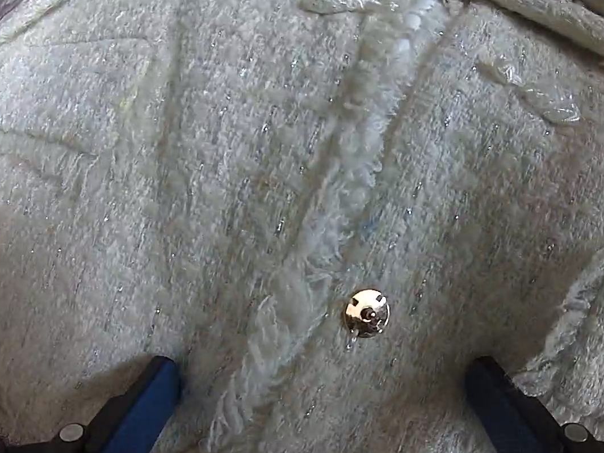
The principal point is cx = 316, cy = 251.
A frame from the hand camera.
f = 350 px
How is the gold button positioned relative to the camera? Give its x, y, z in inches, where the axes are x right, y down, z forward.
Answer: [0.5, 0.6, 3.9]
